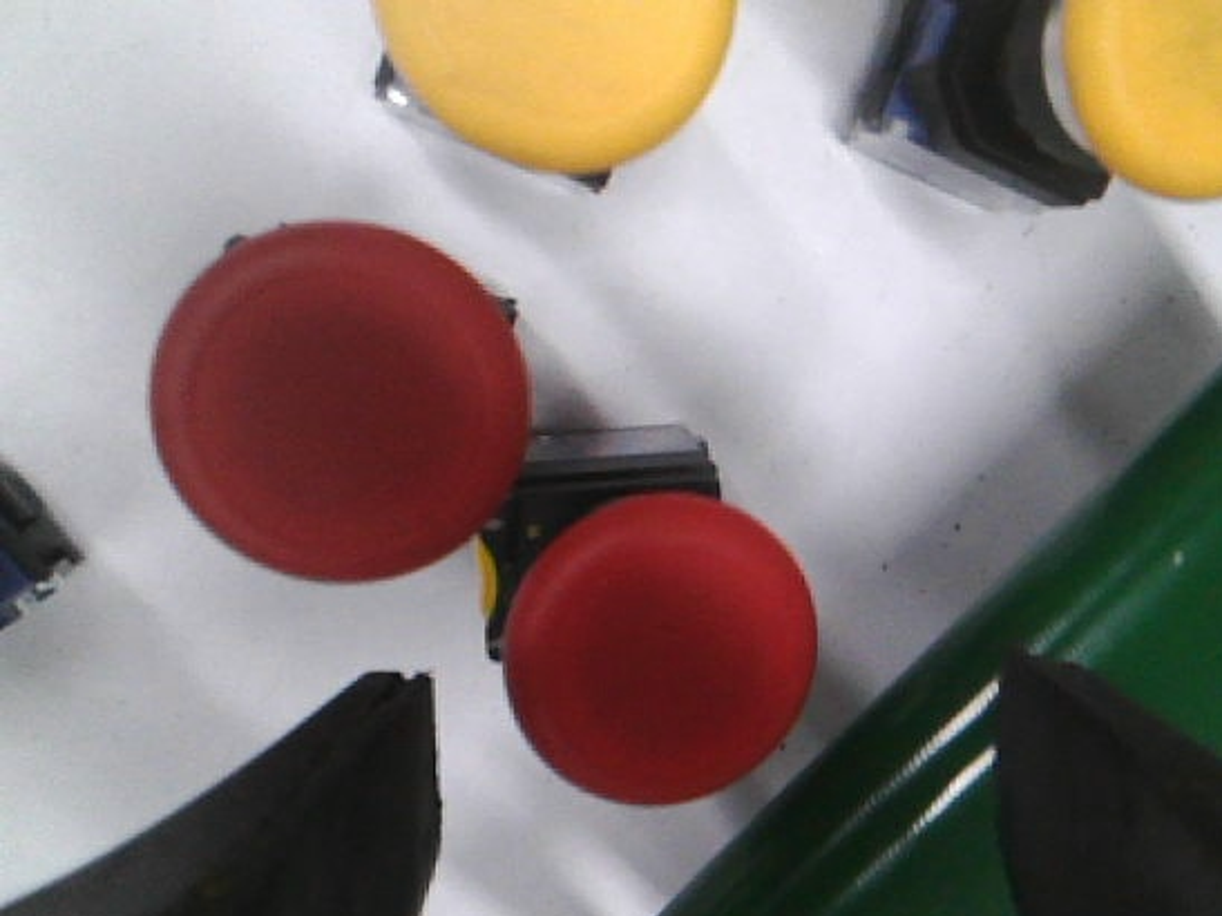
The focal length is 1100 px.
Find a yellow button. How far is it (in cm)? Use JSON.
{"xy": [573, 88], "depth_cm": 11.6}
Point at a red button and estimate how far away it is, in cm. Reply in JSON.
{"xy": [340, 403], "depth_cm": 11.6}
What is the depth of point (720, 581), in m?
0.13
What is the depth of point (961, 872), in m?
0.15
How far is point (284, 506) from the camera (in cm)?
11.7
